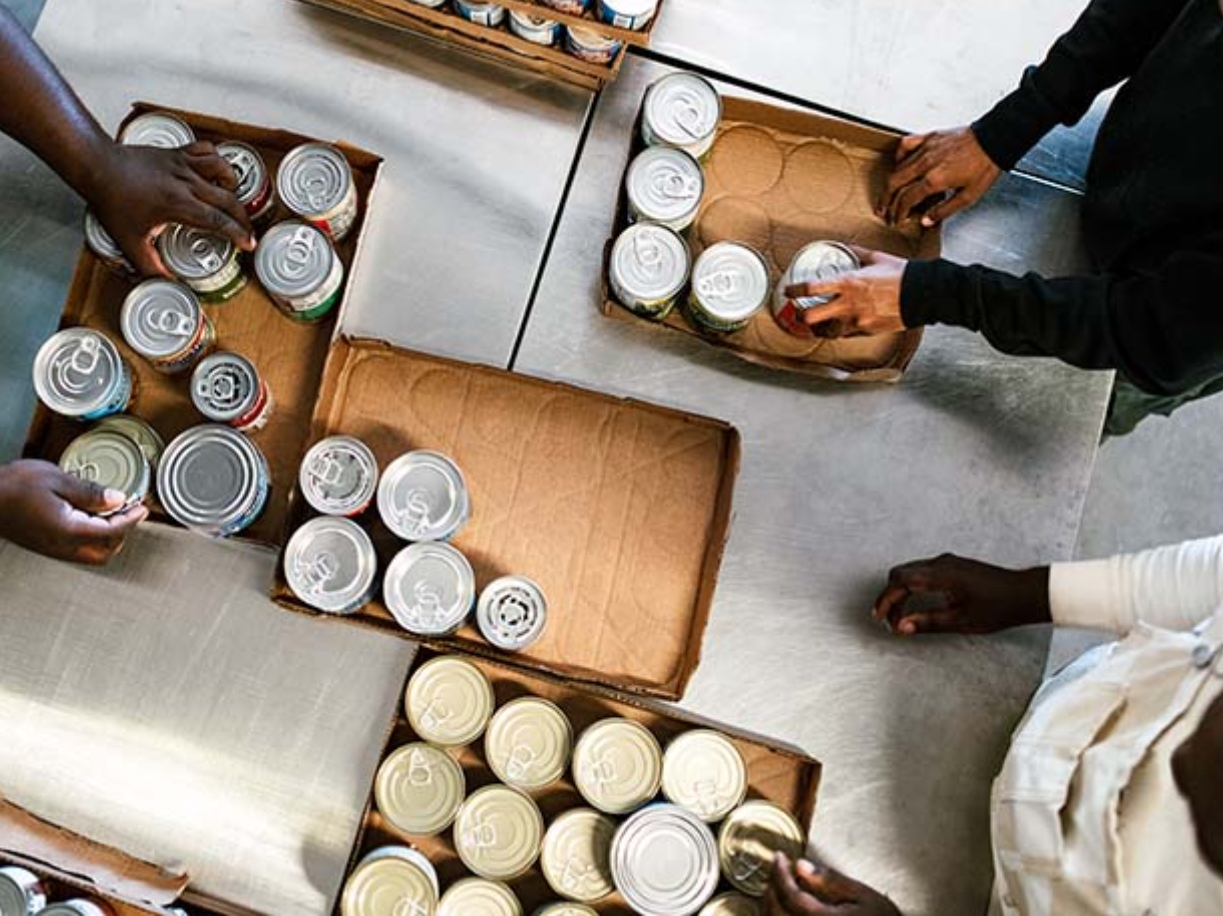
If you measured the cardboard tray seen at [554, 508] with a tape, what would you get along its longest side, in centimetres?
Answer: About 41 centimeters
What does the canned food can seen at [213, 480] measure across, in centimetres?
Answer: About 10 centimeters
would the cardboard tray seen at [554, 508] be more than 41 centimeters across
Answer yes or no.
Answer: No
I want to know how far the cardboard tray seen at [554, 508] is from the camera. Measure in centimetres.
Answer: About 134 centimeters
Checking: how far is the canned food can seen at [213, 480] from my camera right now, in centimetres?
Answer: About 128 centimeters
